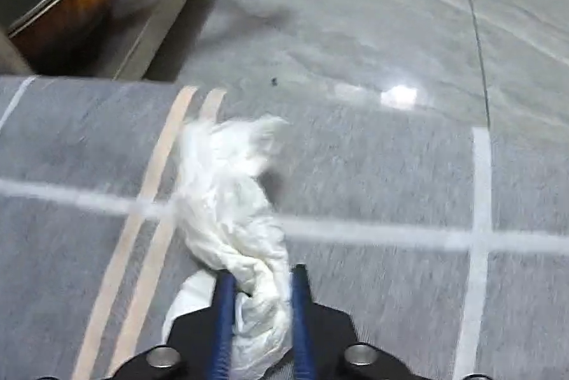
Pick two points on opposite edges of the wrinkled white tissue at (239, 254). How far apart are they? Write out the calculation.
Real size ≈ 3.1 cm
Edge pixels: (195, 256), (287, 253)
Size in the image = √((287 - 195)² + (256 - 253)²) = 92 px
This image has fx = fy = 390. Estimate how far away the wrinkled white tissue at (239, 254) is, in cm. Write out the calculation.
Depth = focal length · real size / size in the image = 390 · 3.1 / 92 = 13.1 cm
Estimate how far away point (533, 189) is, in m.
0.129
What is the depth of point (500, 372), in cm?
10.2
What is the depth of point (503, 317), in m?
0.110
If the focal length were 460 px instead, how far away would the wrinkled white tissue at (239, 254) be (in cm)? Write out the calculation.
Depth = focal length · real size / size in the image = 460 · 3.1 / 92 = 15.5 cm
